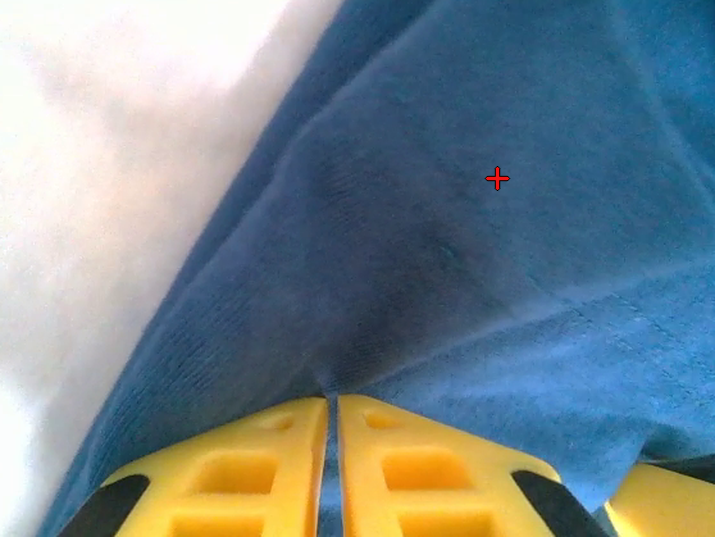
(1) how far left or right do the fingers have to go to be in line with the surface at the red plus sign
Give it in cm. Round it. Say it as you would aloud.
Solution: three centimetres to the right
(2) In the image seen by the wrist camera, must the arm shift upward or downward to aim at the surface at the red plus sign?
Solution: up
